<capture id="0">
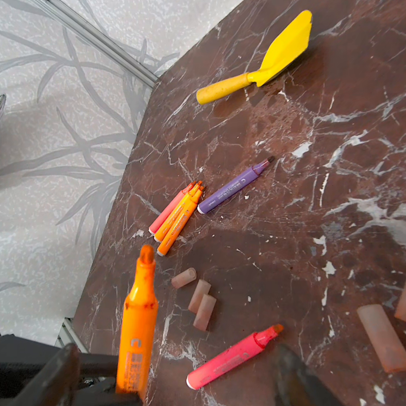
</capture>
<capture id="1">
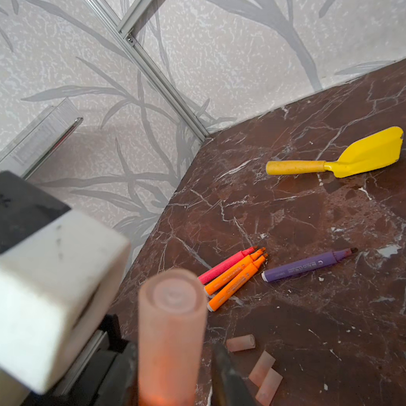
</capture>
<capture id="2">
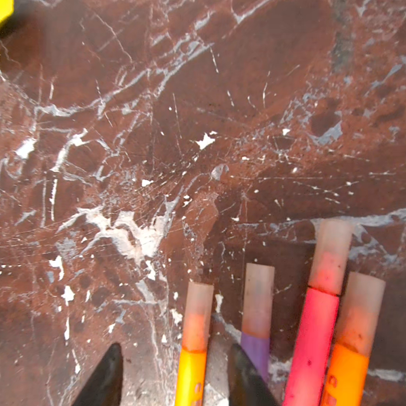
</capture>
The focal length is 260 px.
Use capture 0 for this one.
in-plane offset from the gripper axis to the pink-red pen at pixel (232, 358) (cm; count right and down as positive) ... [+6, +14]
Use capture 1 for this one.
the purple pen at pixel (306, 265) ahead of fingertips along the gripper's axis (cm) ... 21
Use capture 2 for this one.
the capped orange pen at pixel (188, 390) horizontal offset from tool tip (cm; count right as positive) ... +1
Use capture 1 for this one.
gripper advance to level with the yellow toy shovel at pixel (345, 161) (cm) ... 33
